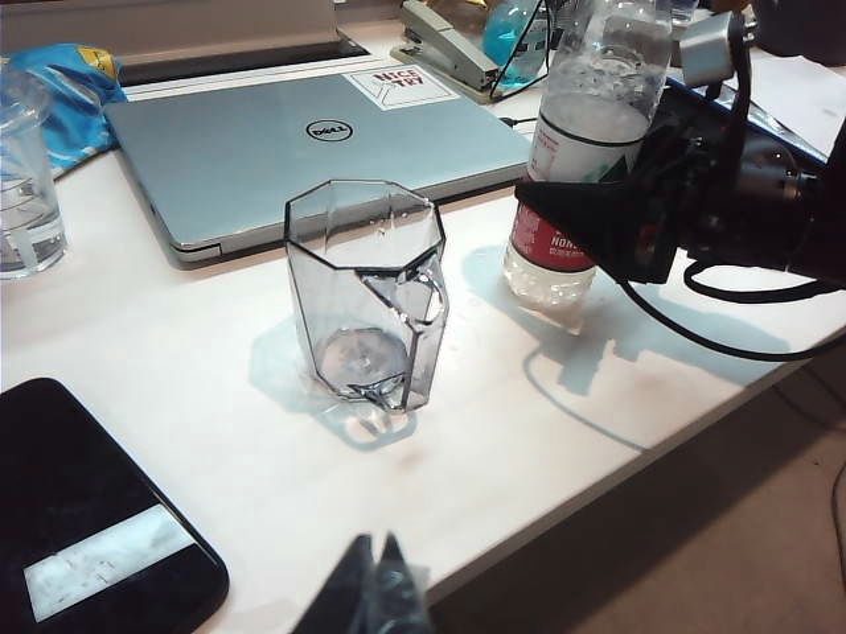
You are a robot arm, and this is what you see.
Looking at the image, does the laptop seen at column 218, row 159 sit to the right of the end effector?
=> no
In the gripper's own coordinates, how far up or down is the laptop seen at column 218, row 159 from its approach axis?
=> 40 mm down
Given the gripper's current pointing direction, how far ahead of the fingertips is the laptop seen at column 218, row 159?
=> around 409 mm
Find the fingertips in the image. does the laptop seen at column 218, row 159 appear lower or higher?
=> higher
